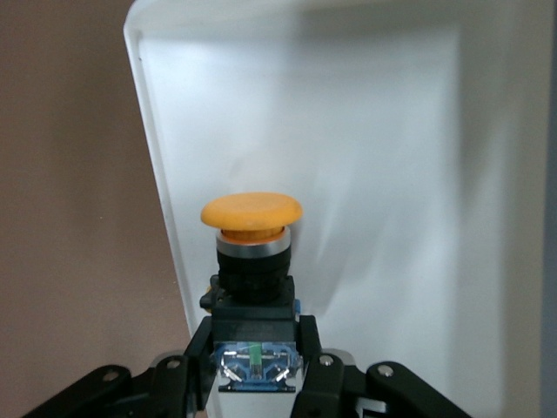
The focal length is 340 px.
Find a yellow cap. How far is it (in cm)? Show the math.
Location: (258, 215)
Edges: (203, 221), (302, 212)
Span in pixels = √((302 − 203)² + (221 − 212)²) = 99 px
Physical span ≈ 4.3 cm
Distance = focal length × physical span ÷ span in pixels = 340 × 4.3 ÷ 99 = 14.8 cm
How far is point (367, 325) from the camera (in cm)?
23.1
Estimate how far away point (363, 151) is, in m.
0.20
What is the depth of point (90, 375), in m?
0.11
